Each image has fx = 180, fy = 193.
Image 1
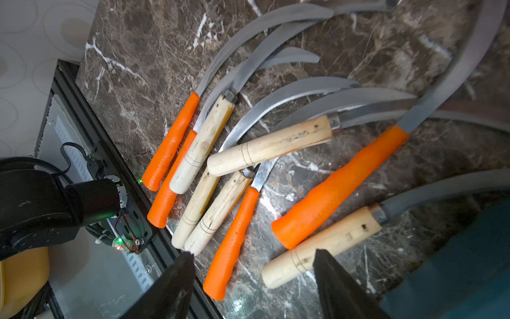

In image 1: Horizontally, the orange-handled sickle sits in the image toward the left.
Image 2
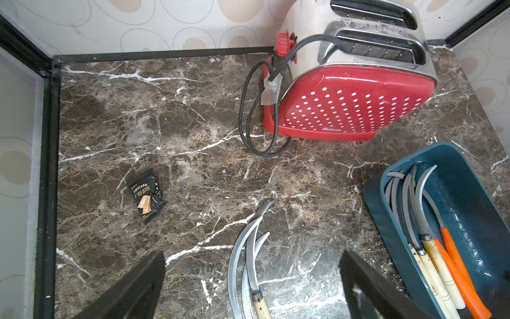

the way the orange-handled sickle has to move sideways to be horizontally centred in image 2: left.
